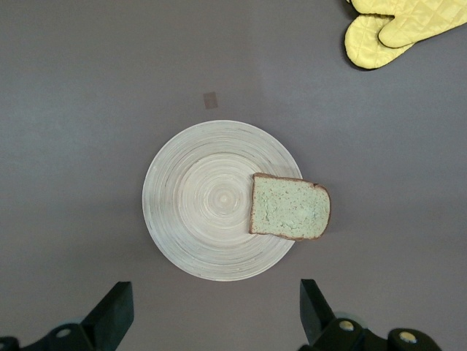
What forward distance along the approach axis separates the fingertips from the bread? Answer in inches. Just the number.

13.4

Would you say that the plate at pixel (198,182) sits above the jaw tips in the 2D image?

yes

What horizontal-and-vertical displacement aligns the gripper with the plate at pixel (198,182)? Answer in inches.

left: 2.4 / up: 0.8

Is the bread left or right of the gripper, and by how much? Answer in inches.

right: 4.2

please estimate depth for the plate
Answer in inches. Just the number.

21.4

